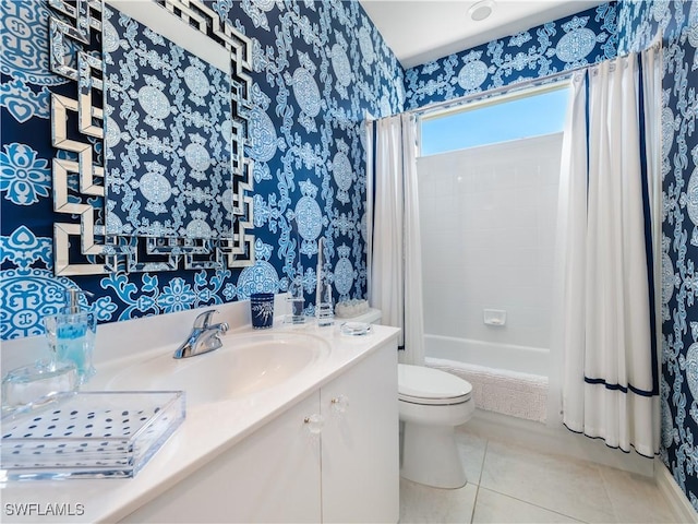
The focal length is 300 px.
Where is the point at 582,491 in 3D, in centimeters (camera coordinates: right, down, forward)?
(107, 105, 139)

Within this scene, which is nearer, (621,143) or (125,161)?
(125,161)

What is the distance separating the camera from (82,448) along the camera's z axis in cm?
42

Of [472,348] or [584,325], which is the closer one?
[584,325]

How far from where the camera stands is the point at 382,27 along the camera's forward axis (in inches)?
88.0

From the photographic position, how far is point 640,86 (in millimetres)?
1397

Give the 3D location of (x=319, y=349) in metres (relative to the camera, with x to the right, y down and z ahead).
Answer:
(-0.10, 0.28, 0.97)

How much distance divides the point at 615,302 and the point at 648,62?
110 centimetres

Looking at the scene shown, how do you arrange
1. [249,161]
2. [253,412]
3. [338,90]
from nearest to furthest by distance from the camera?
[253,412] → [249,161] → [338,90]

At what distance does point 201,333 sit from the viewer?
0.93 m

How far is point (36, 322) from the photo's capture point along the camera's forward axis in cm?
70

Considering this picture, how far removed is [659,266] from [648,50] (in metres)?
0.98

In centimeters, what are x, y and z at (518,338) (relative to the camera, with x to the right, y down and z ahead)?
(132, 60, 237)

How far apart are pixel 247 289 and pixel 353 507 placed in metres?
0.82

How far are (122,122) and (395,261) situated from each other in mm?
1517

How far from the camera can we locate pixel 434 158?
2.63 meters

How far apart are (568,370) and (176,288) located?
5.89 feet

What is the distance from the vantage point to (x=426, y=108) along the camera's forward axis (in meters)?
2.01

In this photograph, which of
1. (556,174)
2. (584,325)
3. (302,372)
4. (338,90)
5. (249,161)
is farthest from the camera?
(556,174)

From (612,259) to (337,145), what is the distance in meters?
1.51

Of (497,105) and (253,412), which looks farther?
(497,105)

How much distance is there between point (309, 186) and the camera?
157 cm

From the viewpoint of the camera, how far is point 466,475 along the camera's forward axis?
151 centimetres
